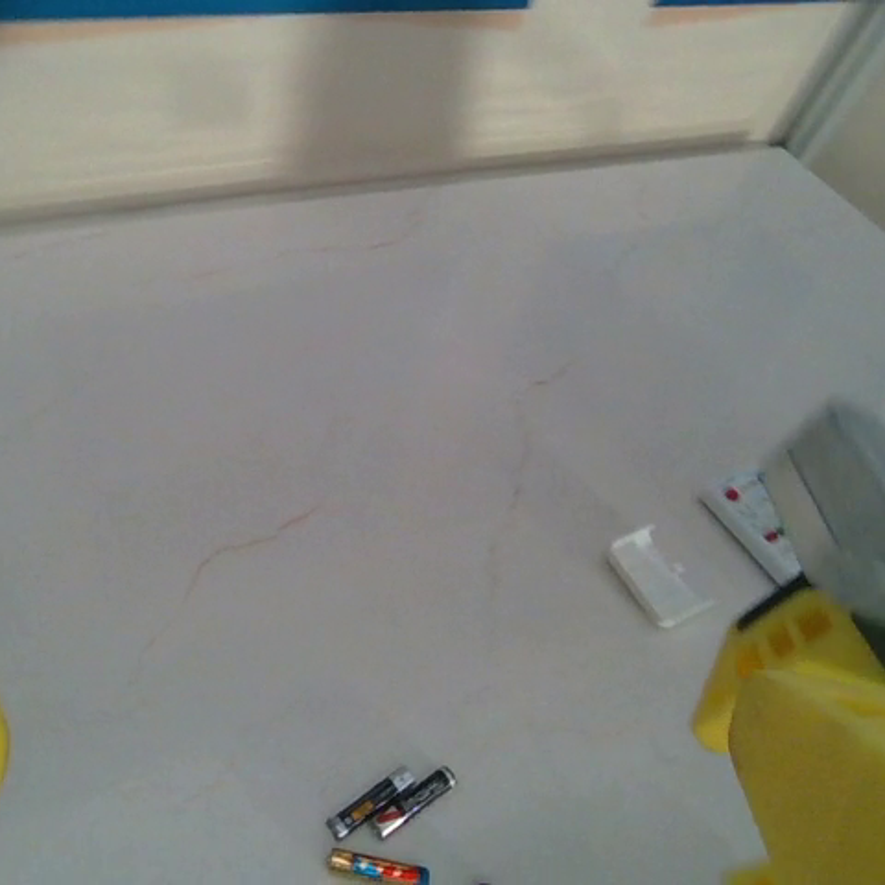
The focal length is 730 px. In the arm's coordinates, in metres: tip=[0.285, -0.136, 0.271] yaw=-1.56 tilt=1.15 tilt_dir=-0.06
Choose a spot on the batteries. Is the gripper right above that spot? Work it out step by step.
Batteries: pixel (397, 806)
Where the gripper would land: below the picture
Error right in the picture: about 0.052 m
Error up in the picture: about 0.046 m
Picture right, in the arm's axes = (cos(yaw), sin(yaw)) = (cos(-1.56), sin(-1.56)) = (0.011, -1.000)
Picture up, in the arm's axes = (-sin(yaw), cos(yaw)) = (1.000, 0.011)
Move = error right * picture right + error up * picture up = 0.052 * (0.011, -1.000) + 0.046 * (1.000, 0.011) = (0.047, -0.051) m
New position = tip + move = (0.285, -0.136) + (0.047, -0.051) = (0.332, -0.187) m
Length of the move = sqrt(0.047^2 + (-0.051)^2) = 0.069 m
Lined up (within 0.02 m)? 0.069 >= 0.02, so no
